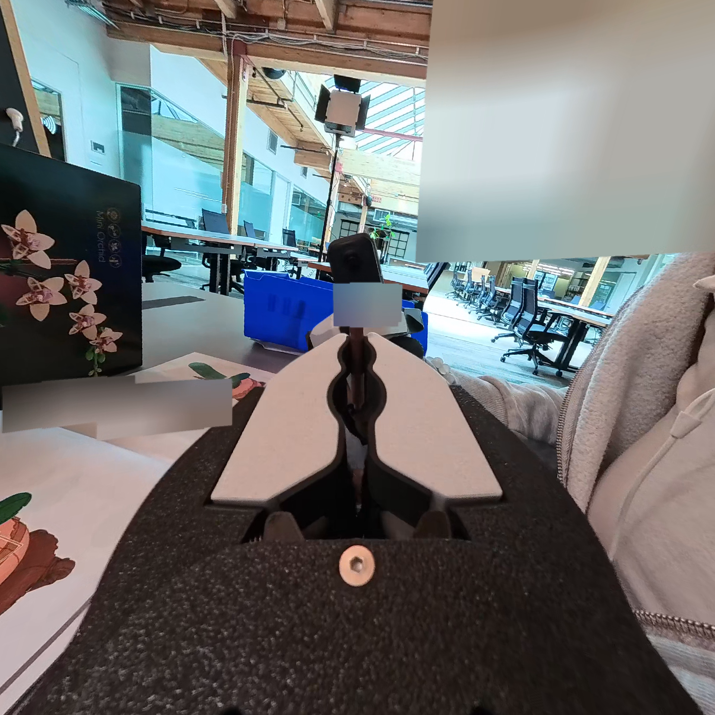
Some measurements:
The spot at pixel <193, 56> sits 4.019 m from the camera.
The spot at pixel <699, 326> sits 0.203 m from the camera.
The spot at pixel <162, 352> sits 0.392 m from the camera.
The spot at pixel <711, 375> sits 0.189 m from the camera.
